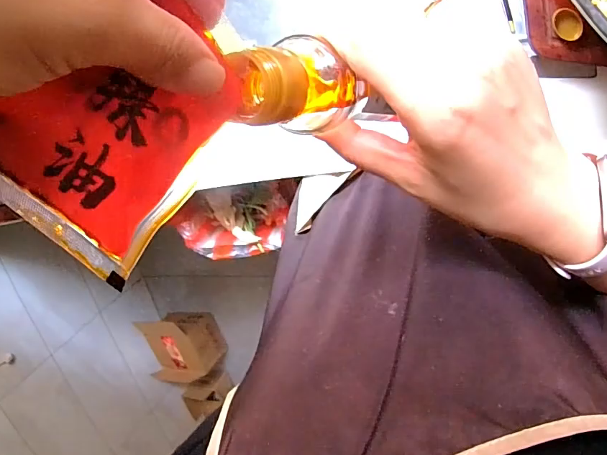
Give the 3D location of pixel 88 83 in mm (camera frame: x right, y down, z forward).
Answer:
(-58, -42, 109)

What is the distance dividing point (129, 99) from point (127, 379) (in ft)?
5.794

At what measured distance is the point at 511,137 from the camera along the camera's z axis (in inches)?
6.10

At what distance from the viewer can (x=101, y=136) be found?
11.5cm

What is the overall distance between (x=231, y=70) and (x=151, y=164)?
0.043 meters

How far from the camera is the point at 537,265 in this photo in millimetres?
226

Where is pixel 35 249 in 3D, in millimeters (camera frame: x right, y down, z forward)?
(-901, 60, 1303)

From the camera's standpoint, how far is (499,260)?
0.229 meters

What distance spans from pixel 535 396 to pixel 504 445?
0.026 metres

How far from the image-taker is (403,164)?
188 mm

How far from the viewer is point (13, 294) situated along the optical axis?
124.0 cm

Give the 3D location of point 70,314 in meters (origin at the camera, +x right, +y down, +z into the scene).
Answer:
(-0.854, 0.314, 1.451)

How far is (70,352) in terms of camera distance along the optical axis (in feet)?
4.620

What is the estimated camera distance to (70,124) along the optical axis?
10.6 centimetres

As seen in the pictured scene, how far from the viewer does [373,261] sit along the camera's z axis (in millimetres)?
286
